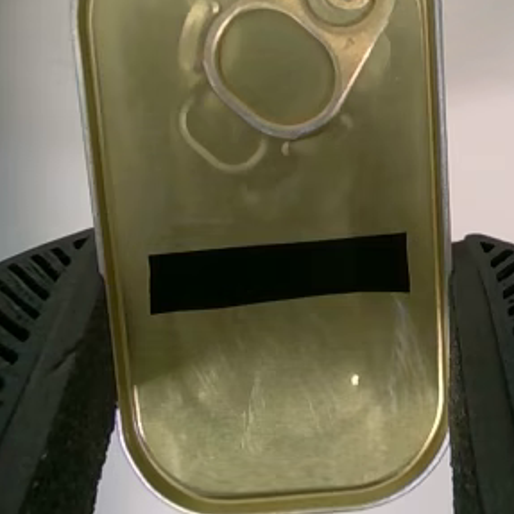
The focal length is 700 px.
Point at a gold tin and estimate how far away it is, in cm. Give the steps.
Location: (278, 387)
Edges: (93, 212), (446, 195)
Size in pixels = √((446 - 93)² + (212 - 195)²) = 353 px
True size ≈ 5.6 cm
Distance = focal length · true size / size in pixels = 700 · 5.6 / 353 = 11.1 cm
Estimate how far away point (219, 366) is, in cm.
11.4
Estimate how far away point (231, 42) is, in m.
0.108
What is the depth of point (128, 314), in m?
0.112
